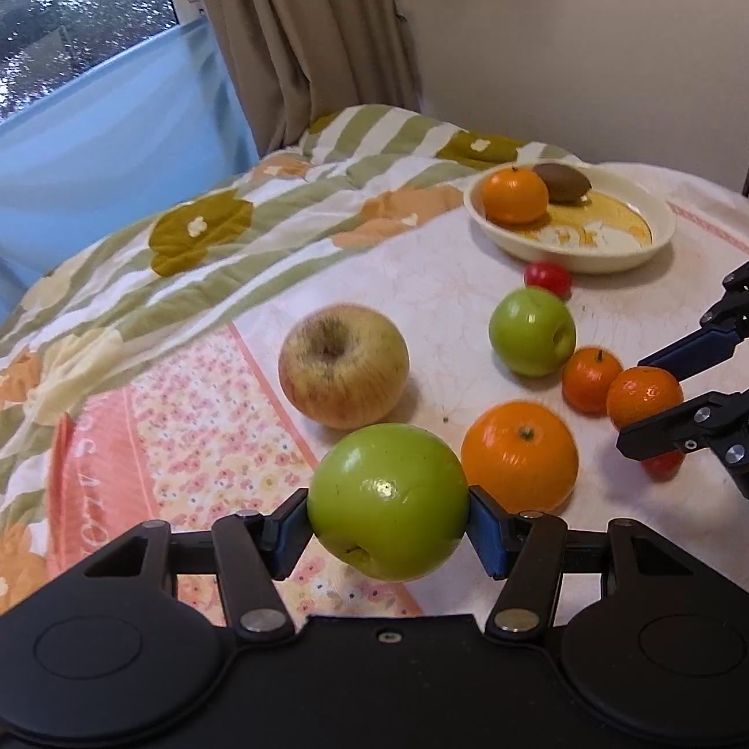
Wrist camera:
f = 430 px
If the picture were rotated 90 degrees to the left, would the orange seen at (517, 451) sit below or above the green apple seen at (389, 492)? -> Above.
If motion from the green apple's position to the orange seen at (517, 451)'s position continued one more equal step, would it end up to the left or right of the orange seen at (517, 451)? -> Right.
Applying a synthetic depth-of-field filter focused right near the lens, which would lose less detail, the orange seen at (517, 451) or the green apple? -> The green apple.
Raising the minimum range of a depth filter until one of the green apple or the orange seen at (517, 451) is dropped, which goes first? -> The green apple.
